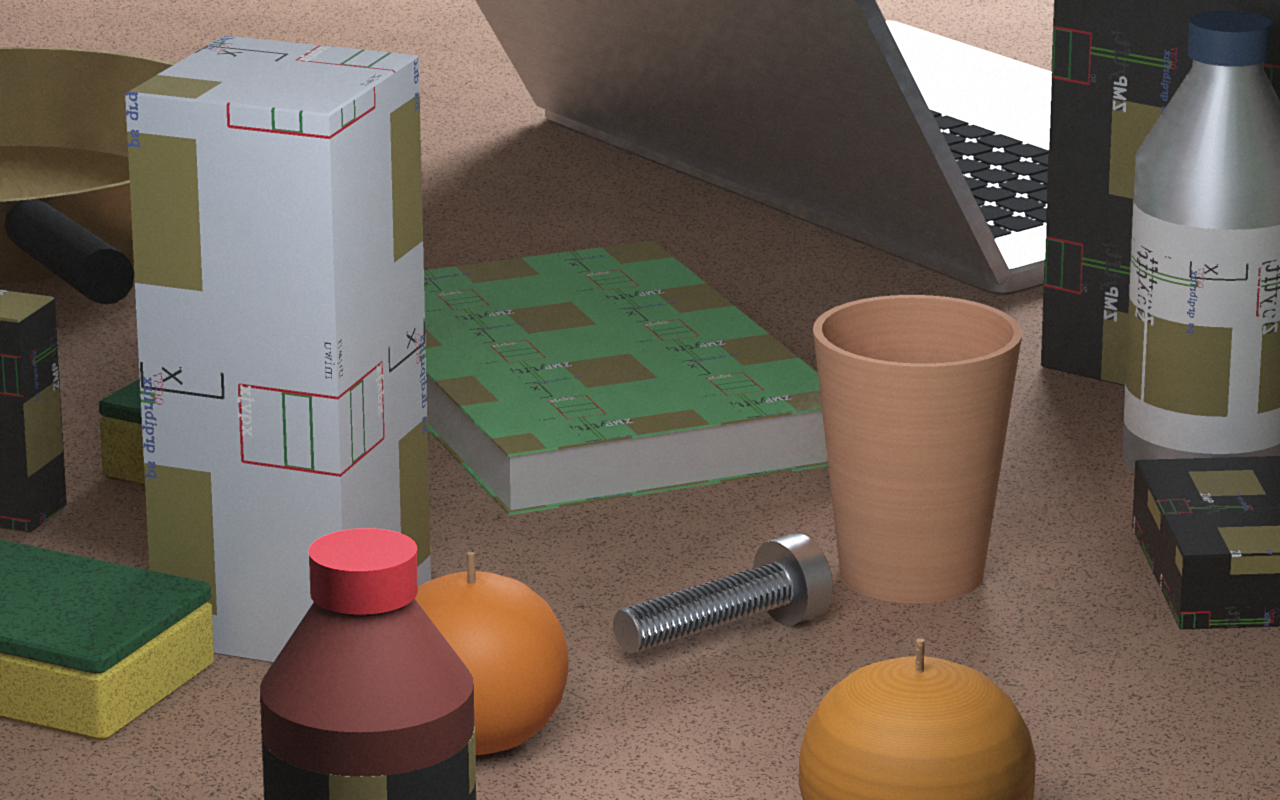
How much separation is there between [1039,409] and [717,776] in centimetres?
35.1

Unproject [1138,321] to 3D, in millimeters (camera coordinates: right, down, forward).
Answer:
(187, -30, 1498)

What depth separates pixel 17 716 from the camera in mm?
1313

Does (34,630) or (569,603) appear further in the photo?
(569,603)

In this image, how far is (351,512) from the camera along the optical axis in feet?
4.38

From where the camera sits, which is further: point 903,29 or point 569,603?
point 903,29

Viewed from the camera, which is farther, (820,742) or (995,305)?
(995,305)

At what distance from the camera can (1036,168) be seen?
1829mm

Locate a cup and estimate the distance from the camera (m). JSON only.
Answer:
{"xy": [915, 439], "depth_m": 1.374}

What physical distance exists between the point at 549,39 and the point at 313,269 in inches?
23.13

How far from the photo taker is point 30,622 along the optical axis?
1.32m

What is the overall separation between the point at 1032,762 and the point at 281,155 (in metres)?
0.31

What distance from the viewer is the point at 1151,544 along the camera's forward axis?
1.43m

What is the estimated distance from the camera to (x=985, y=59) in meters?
2.00

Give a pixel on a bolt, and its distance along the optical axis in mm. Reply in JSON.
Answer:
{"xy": [770, 587], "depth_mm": 1372}

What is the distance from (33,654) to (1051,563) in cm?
37.3

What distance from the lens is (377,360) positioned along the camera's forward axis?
1.34 meters

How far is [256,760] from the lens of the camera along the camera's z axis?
1289mm

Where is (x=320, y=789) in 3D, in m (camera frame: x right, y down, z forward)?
(-0.088, 0.108, 1.101)
